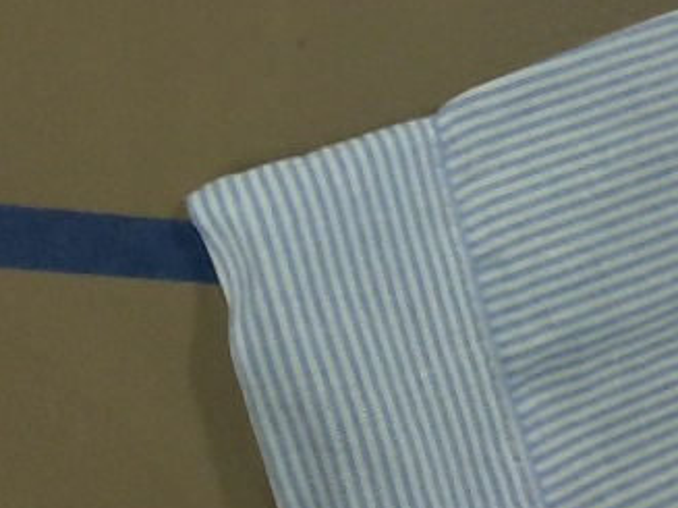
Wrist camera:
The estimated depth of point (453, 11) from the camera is 16.4 cm.
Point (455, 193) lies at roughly 16.4 cm from the camera.
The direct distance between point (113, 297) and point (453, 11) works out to 7.5 cm.
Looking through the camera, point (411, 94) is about 16.4 cm away.
